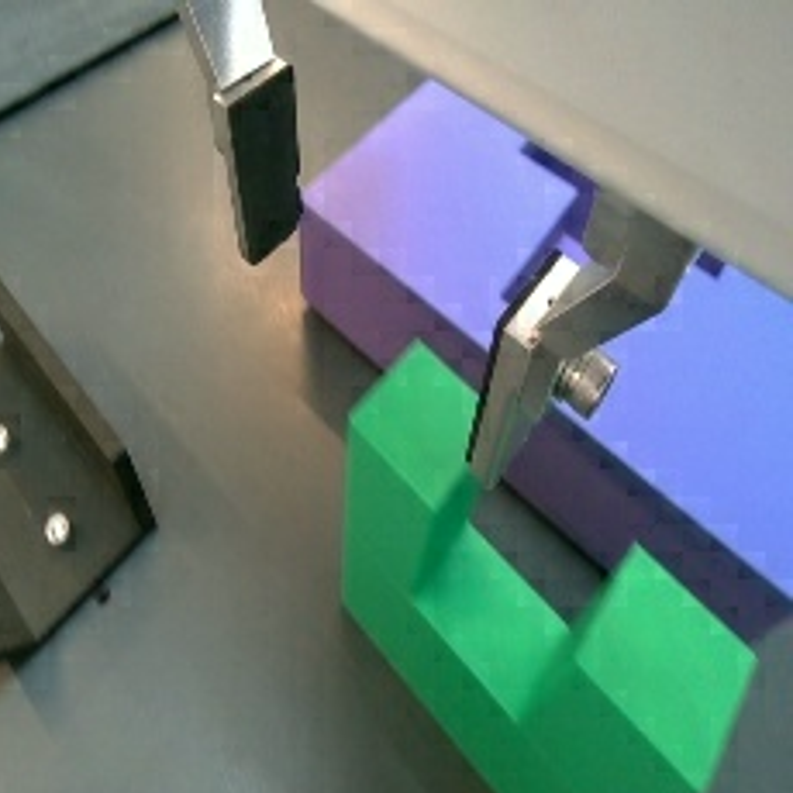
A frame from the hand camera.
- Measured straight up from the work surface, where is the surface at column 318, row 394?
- 0.0 centimetres
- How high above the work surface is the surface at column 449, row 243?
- 5.3 centimetres
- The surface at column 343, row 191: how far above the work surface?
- 5.4 centimetres
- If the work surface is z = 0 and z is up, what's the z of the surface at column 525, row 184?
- 5.3 centimetres
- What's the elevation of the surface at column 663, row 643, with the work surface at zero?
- 9.9 centimetres
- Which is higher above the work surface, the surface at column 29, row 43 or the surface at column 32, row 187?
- The surface at column 29, row 43
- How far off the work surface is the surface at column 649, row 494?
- 4.9 centimetres
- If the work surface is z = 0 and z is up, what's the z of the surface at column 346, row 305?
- 2.1 centimetres
